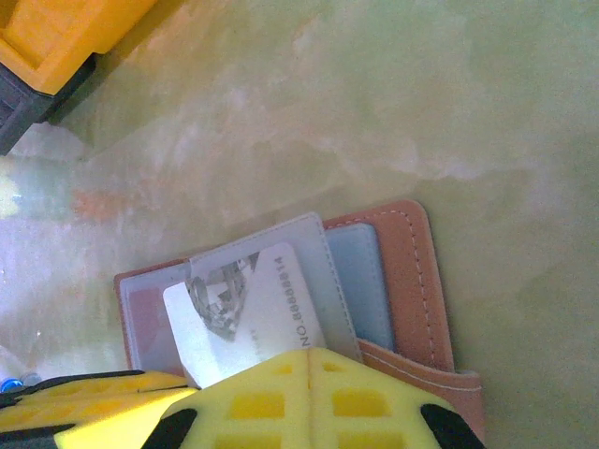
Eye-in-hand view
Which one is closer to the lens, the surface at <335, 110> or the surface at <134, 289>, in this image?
surface at <335, 110>

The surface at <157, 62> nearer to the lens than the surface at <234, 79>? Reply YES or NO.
NO

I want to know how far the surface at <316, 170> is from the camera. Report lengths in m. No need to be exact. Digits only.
0.11

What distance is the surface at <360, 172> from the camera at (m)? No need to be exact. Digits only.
0.10

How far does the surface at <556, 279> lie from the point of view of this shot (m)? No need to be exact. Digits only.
0.07

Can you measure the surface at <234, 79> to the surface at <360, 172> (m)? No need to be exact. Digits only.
0.06

